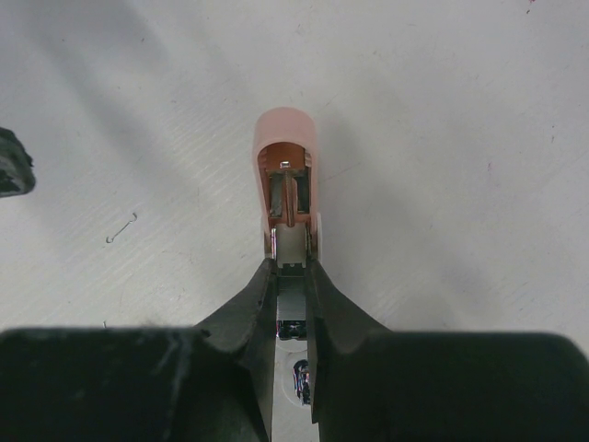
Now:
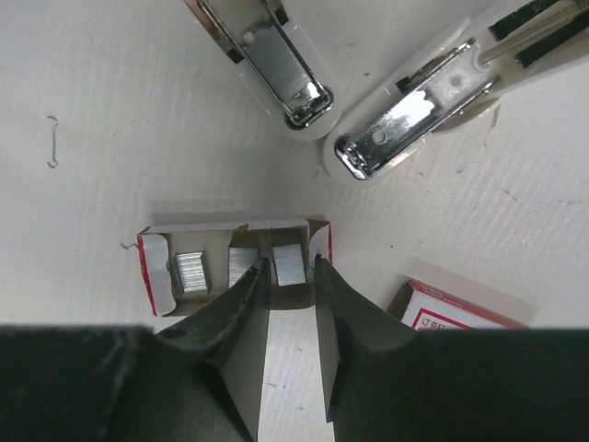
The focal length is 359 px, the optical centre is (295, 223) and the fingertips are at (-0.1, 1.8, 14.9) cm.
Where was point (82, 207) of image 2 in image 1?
[101, 278]
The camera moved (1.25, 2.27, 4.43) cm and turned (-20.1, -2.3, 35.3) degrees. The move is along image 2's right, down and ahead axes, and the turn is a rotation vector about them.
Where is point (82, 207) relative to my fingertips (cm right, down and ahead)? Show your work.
In image 1: (101, 278)
Lens distortion: small
Without the rotation = (101, 278) rotated by (20.1, 2.3, -35.3) degrees = (153, 251)
Disparity in x = 153 − 82 = 71 px
Pixels from centre = 153 − 295 = -142 px
Depth = (focal length × move right − pixels from centre × move ahead) ÷ disparity = (359 × 1.25 − (-142) × 4.43) ÷ 71 = (448.75 − (-629.06)) ÷ 71 = 1077.81 ÷ 71 = 15.2 cm
Right of the camera = (x − centre x) × depth ÷ focal length = (82 − 295) × 15.2 ÷ 359 = -9.0 cm
Down from the camera = (y − centre y) × depth ÷ focal length = (207 − 223) × 15.2 ÷ 359 = -0.7 cm
Offset = (right, down, depth) − fingertips = (-9.0, -0.7, 15.2) − (-0.1, 1.8, 14.9) = (-8.9, -2.5, 0.3) cm
Between the fingers? no
